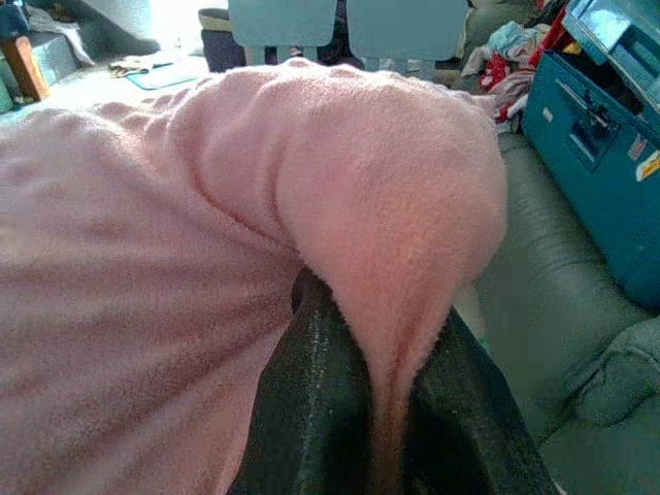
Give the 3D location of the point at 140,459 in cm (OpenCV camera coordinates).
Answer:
(-4.1, 4.5, 8.9)

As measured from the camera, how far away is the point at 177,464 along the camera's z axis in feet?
0.291

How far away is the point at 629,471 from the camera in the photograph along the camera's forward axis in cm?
53.8

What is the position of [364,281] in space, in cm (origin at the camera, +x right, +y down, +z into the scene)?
(0.5, 0.5, 6.4)

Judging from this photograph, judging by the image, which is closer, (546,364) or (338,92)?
(338,92)

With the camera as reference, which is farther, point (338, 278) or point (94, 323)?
point (94, 323)

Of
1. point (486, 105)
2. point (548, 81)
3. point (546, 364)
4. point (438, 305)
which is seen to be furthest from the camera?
point (548, 81)

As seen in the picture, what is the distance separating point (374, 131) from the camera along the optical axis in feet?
0.239

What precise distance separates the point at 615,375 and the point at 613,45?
527mm

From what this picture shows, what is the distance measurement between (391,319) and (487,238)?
0.020m

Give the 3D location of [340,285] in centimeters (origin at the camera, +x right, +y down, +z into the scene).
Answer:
(0.1, 0.6, 6.6)

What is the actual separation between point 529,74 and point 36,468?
45.56 inches

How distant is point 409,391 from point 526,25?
4.525 ft

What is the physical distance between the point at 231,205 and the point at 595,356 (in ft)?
2.000

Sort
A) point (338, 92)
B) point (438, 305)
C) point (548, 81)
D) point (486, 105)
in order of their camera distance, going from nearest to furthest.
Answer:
point (438, 305)
point (338, 92)
point (486, 105)
point (548, 81)

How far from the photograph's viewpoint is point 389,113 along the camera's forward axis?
0.074 m

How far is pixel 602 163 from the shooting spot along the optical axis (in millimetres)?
663

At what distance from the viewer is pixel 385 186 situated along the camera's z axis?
6.7 cm

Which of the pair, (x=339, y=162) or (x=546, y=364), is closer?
(x=339, y=162)

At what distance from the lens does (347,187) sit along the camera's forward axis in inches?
2.79

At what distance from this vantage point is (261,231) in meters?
0.102

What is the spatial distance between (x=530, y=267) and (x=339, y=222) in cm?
76.6

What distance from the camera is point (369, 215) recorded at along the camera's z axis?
66 mm
